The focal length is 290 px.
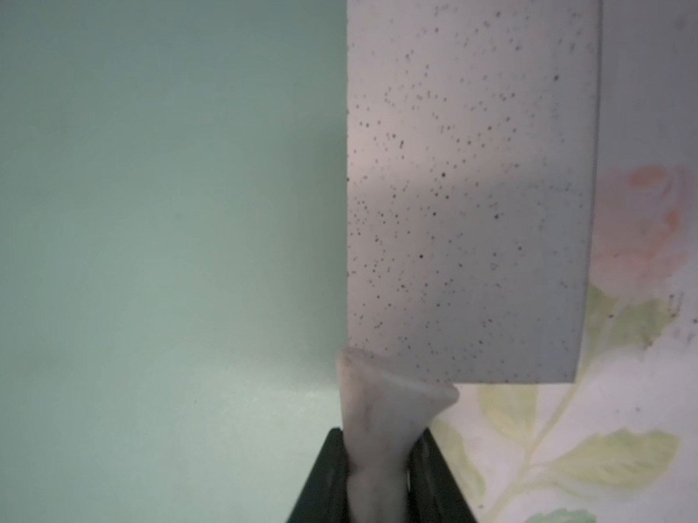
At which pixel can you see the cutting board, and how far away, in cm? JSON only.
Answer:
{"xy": [130, 226], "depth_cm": 13.1}

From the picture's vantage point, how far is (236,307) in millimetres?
130

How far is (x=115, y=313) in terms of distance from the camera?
137 millimetres

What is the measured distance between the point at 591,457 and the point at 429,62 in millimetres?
162

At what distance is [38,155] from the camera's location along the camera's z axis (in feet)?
0.432

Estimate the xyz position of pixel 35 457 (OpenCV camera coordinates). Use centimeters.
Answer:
(-15.5, 9.0, 15.4)

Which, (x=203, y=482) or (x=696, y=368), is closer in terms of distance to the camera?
(x=696, y=368)

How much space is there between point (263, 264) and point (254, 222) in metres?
0.017

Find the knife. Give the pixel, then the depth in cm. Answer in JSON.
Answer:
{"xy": [470, 204], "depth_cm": 8.2}

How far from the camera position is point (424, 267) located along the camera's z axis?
8.2 cm

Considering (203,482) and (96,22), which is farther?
(203,482)

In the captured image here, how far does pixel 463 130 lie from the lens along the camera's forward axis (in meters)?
0.081

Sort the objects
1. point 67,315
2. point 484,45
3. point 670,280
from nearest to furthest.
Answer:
point 484,45 < point 670,280 < point 67,315

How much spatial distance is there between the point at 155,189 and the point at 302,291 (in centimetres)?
7.3

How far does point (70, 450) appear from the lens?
15.1cm

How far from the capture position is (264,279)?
127 mm

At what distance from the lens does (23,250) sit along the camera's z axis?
138 mm

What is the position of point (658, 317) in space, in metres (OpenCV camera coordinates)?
(0.126, 0.021, 0.111)

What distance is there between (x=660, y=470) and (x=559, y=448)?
0.148 feet
